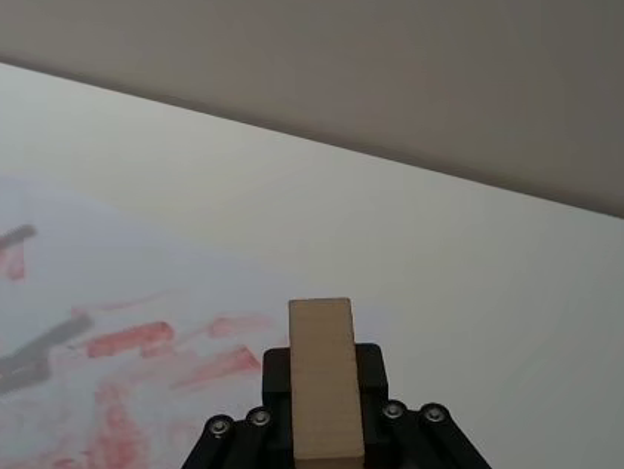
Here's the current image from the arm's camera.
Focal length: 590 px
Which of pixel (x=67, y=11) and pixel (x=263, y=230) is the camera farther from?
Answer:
pixel (x=67, y=11)
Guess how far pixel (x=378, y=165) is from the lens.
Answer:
40.2 cm
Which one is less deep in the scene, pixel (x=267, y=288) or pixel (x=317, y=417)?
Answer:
pixel (x=317, y=417)
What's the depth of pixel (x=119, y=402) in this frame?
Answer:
28.4 cm
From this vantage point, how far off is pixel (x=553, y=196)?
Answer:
37.3 cm
